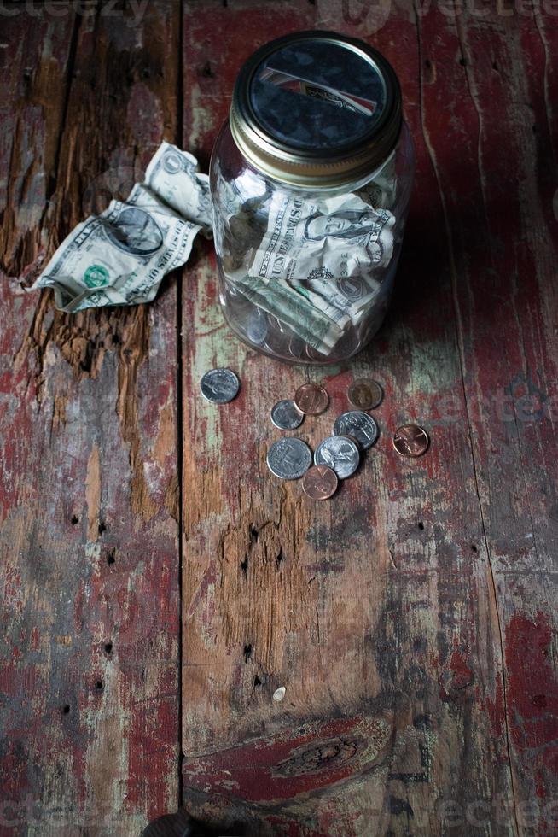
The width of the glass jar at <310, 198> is 92 millimetres.
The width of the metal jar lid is 75 millimetres.
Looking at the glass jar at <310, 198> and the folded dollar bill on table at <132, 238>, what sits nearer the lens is the glass jar.
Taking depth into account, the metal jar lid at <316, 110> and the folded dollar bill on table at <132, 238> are 172 millimetres apart.
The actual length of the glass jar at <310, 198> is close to 156 millimetres.
